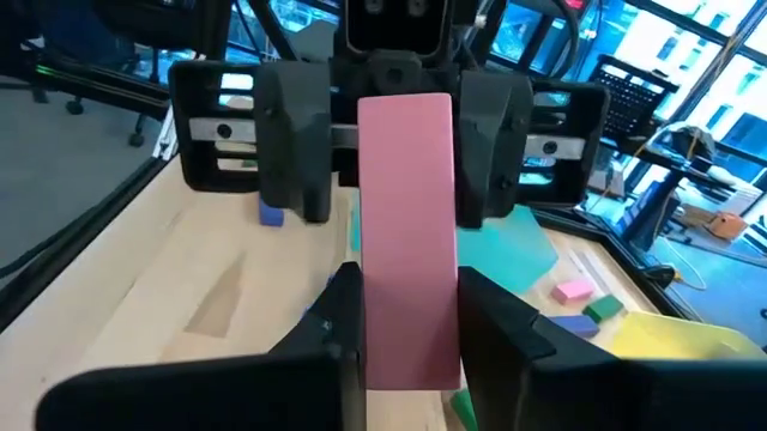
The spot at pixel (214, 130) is 19.6cm above the table.
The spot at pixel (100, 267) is 0.0cm above the table.
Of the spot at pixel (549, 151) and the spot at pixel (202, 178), the spot at pixel (202, 178) is lower.
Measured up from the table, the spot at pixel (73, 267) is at 0.0cm.
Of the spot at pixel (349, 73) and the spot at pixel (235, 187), the spot at pixel (235, 187) is lower.
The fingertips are 20.5cm off the table.
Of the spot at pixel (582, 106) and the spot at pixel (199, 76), the spot at pixel (582, 106) is higher.
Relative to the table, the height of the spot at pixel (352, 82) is 22.9cm.
